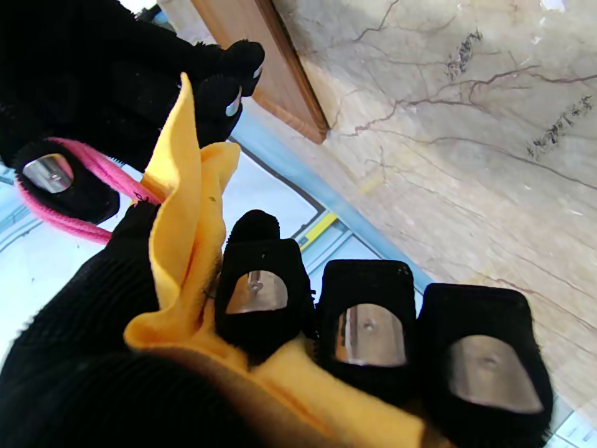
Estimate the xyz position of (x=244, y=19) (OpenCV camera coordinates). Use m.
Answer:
(-0.053, -0.199, 0.338)

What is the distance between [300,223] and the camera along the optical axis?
567 millimetres

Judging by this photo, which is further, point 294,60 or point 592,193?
point 294,60

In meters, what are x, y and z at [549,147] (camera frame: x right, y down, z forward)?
(0.116, -0.035, 0.159)

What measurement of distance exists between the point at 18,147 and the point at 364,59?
205mm

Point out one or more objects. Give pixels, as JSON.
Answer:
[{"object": "pink band", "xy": [91, 168]}]

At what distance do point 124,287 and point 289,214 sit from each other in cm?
52.1

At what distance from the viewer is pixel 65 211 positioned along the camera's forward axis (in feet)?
0.356

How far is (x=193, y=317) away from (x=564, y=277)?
239 mm

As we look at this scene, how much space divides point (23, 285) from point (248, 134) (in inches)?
21.53

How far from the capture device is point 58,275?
25.68 inches

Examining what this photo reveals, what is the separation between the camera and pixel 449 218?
0.960ft

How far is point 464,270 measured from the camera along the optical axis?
34.5 cm

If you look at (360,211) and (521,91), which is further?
(360,211)

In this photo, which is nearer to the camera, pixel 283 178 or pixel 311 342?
pixel 311 342

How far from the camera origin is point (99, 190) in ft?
0.368

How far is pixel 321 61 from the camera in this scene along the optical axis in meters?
0.291

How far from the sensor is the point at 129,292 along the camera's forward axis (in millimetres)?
63
